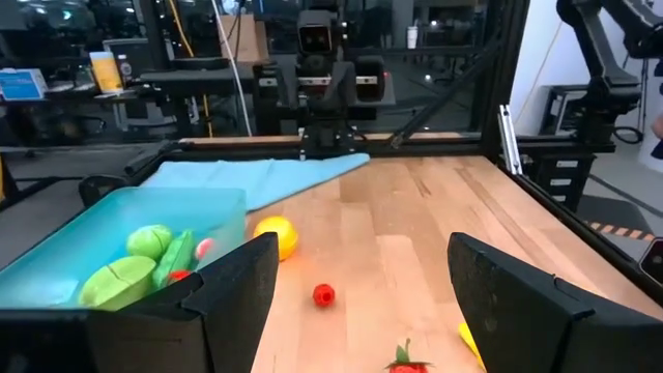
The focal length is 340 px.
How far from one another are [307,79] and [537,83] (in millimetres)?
3357

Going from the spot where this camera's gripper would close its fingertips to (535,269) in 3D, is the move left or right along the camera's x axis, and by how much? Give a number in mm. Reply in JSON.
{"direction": "right", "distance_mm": 37}

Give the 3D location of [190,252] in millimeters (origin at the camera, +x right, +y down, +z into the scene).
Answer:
(-178, 76, 410)

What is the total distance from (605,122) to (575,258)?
488 mm

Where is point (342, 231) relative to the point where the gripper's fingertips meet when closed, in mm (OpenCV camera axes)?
(1, 41, 380)

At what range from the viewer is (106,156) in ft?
10.064

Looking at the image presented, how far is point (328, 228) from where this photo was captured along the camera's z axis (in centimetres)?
49.9

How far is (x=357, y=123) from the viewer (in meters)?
1.025

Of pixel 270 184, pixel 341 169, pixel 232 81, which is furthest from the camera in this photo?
pixel 232 81

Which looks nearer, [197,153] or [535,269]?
[535,269]

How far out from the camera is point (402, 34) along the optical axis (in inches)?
144.58

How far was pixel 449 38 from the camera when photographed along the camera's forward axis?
3670 mm

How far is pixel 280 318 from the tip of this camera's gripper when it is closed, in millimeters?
270

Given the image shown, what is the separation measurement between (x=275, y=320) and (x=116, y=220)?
0.931 ft

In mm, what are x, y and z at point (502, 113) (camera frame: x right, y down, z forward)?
(352, -160, 698)

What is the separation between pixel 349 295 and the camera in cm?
37.5

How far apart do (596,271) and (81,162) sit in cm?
366.0

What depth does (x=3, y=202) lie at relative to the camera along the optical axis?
2.323 m

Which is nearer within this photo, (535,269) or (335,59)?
(535,269)

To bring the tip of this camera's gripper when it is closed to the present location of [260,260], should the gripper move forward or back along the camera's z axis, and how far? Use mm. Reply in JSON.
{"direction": "back", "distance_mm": 23}

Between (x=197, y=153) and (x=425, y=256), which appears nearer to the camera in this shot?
(x=425, y=256)

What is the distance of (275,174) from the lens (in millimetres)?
666

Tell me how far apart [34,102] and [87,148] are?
5.701 feet

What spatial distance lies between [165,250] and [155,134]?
280.5 cm

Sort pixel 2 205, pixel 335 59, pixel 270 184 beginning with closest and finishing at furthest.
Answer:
pixel 335 59 → pixel 270 184 → pixel 2 205

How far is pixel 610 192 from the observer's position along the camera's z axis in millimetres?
2470

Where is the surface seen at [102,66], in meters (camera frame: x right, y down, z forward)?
(-1.298, -0.688, 1.852)
